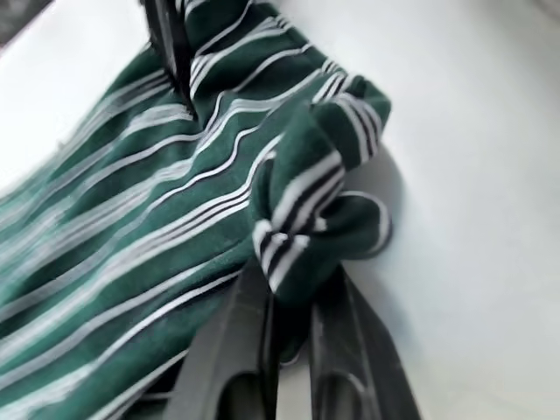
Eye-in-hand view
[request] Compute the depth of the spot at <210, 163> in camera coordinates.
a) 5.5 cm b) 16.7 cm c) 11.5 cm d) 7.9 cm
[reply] c) 11.5 cm
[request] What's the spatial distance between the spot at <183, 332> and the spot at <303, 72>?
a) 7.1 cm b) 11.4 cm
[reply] b) 11.4 cm
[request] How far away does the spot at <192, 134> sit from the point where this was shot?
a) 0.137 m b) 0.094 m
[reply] a) 0.137 m
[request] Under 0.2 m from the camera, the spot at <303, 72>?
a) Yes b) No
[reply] a) Yes
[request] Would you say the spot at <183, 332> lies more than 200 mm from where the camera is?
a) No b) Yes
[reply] a) No
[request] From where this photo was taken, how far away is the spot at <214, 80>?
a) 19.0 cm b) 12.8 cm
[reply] b) 12.8 cm
